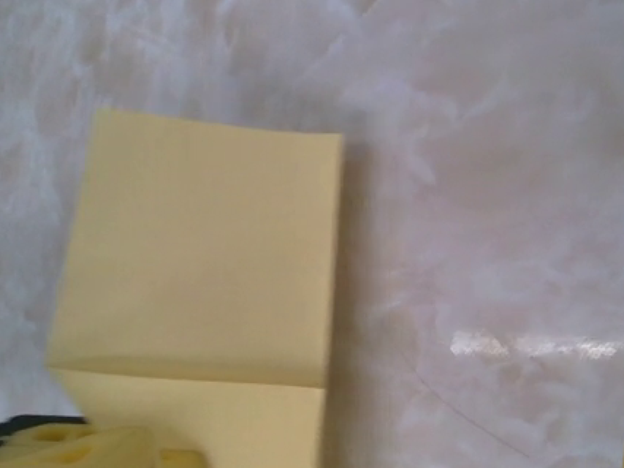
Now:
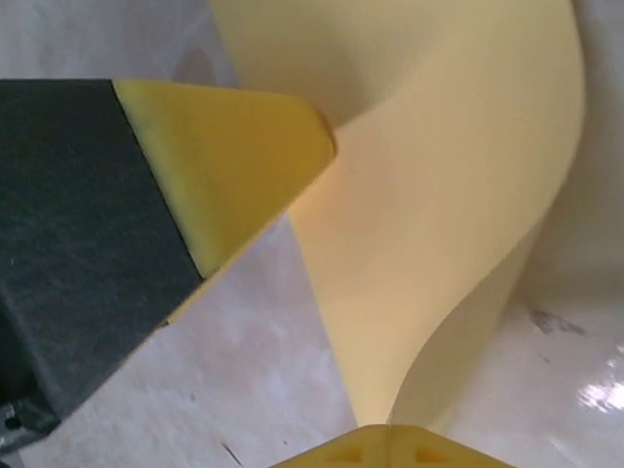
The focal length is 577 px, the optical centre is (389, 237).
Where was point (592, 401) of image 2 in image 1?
out of view
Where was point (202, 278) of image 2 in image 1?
moved
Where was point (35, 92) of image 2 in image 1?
moved
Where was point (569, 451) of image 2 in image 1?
out of view
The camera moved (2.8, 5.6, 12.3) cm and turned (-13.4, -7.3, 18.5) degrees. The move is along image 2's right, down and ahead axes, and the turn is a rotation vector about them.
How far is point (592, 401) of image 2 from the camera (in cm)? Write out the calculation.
Same point in image 1: out of view, so can't triangulate
Depth by eye ≈ 11.5 cm
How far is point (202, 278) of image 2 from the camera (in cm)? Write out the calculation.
Same point in image 1: it moved, so can't triangulate
Depth by eye ≈ 9.2 cm
